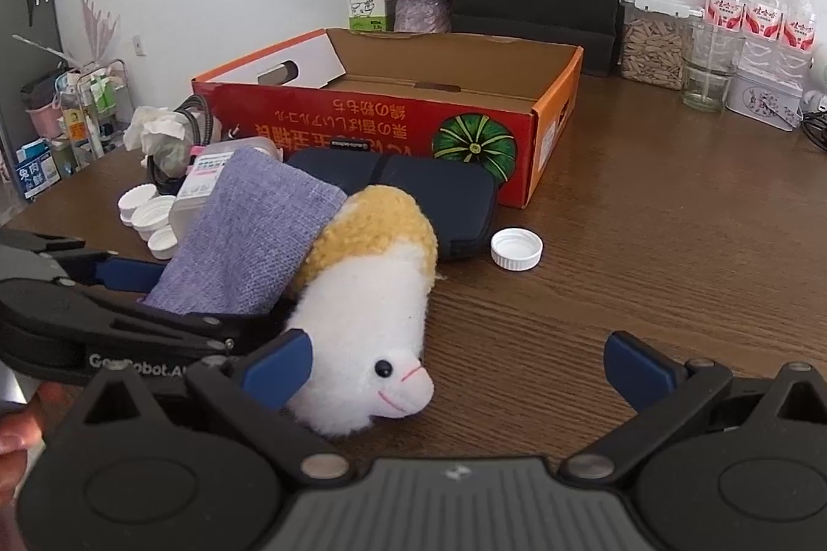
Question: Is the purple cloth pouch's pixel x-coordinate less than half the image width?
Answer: yes

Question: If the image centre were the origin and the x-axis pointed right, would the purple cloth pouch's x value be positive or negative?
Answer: negative

